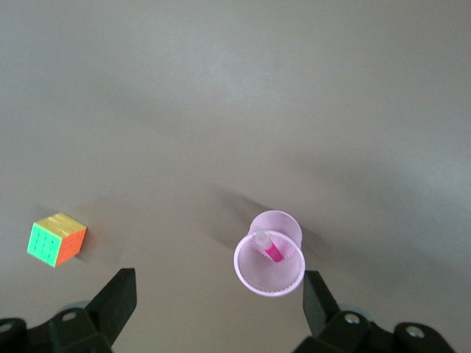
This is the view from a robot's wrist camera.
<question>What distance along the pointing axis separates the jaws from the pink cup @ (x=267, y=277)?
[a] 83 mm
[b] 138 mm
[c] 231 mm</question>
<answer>[c] 231 mm</answer>
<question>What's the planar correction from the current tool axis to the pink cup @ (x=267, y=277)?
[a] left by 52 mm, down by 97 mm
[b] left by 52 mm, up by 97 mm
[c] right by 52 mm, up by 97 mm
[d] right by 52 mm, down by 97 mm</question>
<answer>[d] right by 52 mm, down by 97 mm</answer>
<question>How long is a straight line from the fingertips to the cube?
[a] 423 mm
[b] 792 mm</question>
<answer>[a] 423 mm</answer>
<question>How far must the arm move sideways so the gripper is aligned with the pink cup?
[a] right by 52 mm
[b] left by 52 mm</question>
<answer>[a] right by 52 mm</answer>
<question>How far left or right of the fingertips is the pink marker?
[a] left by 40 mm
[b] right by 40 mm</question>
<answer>[b] right by 40 mm</answer>
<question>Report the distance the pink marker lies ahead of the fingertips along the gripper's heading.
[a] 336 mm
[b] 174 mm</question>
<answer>[b] 174 mm</answer>
